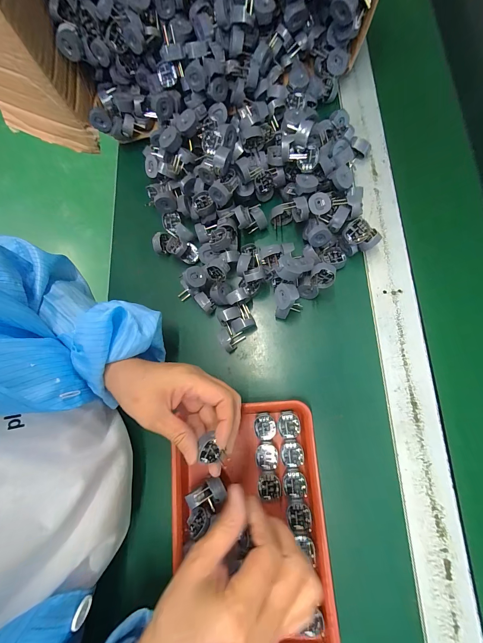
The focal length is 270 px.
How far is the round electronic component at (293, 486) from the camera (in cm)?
29.1
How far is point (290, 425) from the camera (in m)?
0.303
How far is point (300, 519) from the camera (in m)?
0.281
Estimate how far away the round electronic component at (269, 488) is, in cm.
29.3
